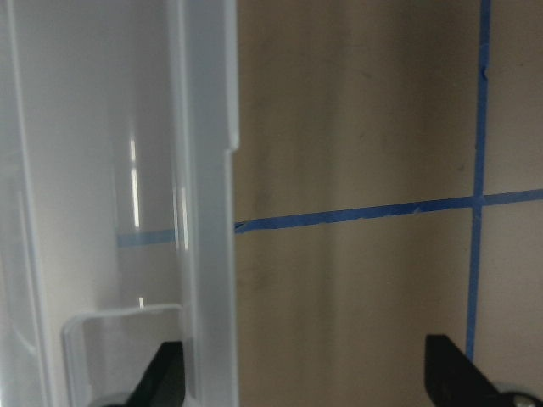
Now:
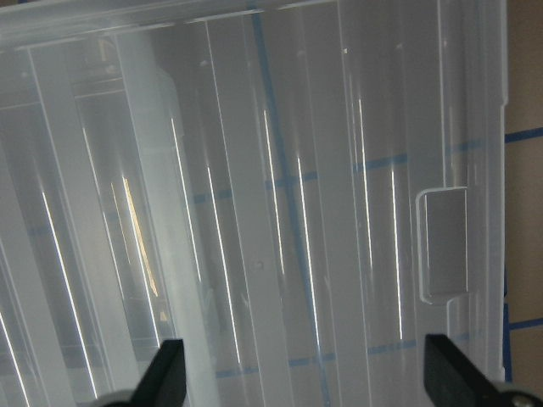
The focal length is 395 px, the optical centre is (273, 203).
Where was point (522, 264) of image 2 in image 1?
[491, 350]
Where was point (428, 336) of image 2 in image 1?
on the gripper
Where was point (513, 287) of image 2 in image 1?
hidden
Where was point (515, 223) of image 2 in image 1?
[489, 301]
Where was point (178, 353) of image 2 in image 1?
on the gripper
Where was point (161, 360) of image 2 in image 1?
on the gripper
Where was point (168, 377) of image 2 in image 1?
on the gripper
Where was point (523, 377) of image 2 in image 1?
out of view
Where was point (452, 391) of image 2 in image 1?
on the gripper
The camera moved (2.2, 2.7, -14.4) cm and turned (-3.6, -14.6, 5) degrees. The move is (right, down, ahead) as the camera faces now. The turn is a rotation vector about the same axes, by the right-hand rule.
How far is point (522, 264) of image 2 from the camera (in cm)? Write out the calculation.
Match in image 1: (491, 350)
Lens distortion: small
With the camera's turn undone = (491, 350) rotated by (3.6, 14.6, -5) degrees = (655, 322)
Disparity in x = 655 - 522 = 133 px
Pixels from centre = 655 - 273 = 382 px
Depth = (focal length × move right - pixels from centre × move ahead) / disparity = (395 × 2.2 - 382 × (-14.4)) / 133 = (869 - (-5500.8)) / 133 = 6369.8 / 133 = 47.9 cm
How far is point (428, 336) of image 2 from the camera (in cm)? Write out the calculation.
Match in image 1: it moves with the camera, so can't triangulate
Depth ≈ 14.4 cm
